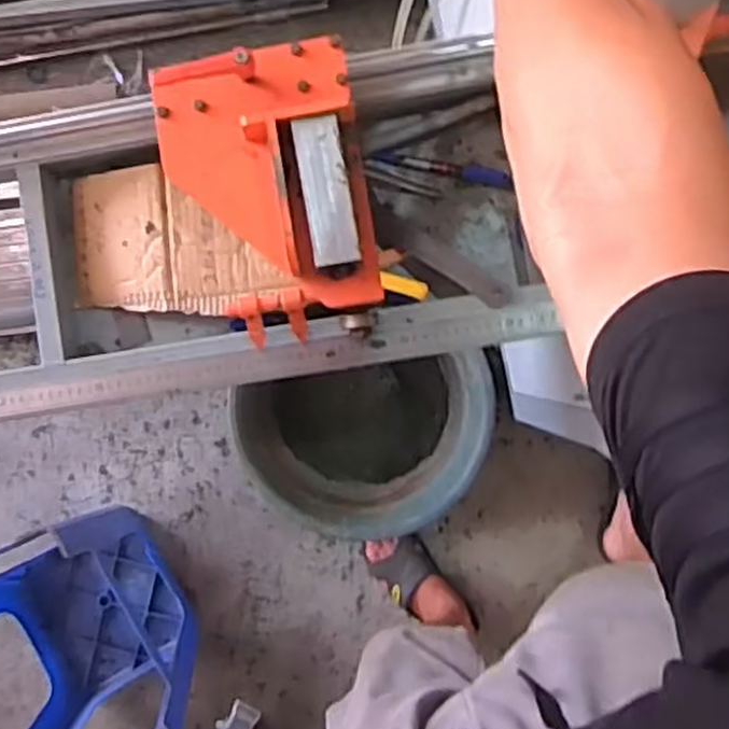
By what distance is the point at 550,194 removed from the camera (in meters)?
0.360

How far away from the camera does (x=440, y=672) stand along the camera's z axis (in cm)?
89.2

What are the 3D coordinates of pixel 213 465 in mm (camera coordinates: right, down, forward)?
(-262, 173, 1407)

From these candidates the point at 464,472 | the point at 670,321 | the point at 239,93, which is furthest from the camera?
the point at 464,472

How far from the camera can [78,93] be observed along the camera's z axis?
1.394 m

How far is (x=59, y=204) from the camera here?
2.633ft

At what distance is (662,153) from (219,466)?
45.88 inches

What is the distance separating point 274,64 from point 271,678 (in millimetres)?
1047

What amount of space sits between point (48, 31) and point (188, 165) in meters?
0.820

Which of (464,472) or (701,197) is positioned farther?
(464,472)

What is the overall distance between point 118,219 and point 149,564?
0.762 m

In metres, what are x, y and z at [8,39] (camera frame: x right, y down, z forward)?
(-0.626, -0.572, 1.340)

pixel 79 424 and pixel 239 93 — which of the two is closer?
pixel 239 93

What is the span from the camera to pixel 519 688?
0.726 m

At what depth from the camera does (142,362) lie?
0.778 metres

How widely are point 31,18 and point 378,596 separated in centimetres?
115.2

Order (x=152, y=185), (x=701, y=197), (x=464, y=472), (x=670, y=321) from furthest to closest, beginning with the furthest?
1. (x=464, y=472)
2. (x=152, y=185)
3. (x=701, y=197)
4. (x=670, y=321)

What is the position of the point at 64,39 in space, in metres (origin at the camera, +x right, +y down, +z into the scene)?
(-0.529, -0.573, 1.355)

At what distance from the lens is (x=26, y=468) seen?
1.392 metres

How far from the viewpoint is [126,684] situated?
1.371 meters

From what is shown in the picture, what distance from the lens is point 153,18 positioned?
1.364m

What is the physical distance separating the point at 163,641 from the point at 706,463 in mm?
1298

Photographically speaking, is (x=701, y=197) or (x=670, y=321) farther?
(x=701, y=197)
